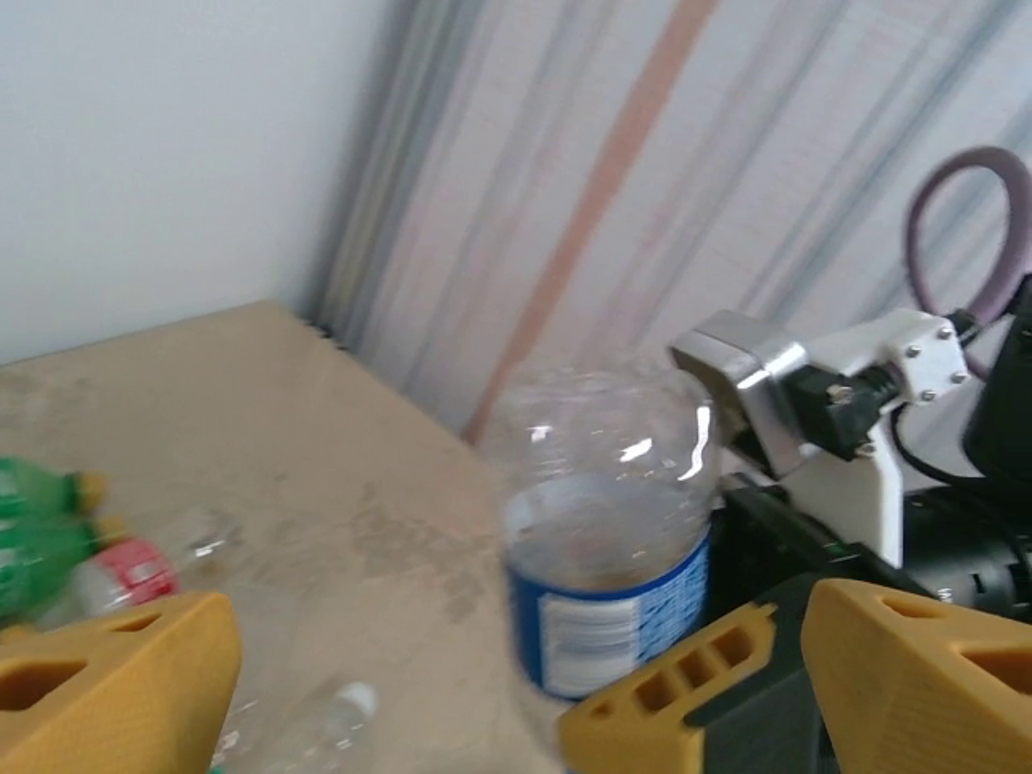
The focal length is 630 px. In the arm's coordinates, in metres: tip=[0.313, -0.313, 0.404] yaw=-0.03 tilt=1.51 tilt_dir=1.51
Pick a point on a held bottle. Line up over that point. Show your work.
Held bottle: at (613, 532)
Where the gripper would land: below the image
Offset right in the image ≈ 0.036 m
Offset up in the image ≈ 0.055 m
Image right, in the arm's axes = (cos(yaw), sin(yaw)) = (cos(-0.03), sin(-0.03)) = (1.000, -0.030)
Image up, in the arm's axes = (-sin(yaw), cos(yaw)) = (0.030, 1.000)
Move = offset right * image right + offset up * image up = 0.036 * (1.000, -0.030) + 0.055 * (0.030, 1.000) = (0.038, 0.054) m
Target = tip + move = (0.313, -0.313) + (0.038, 0.054) = (0.351, -0.259) m
Length of the move = sqrt(0.038^2 + 0.054^2) = 0.066 m
Lined up already (within 0.02 m)? 0.066 >= 0.02, so no
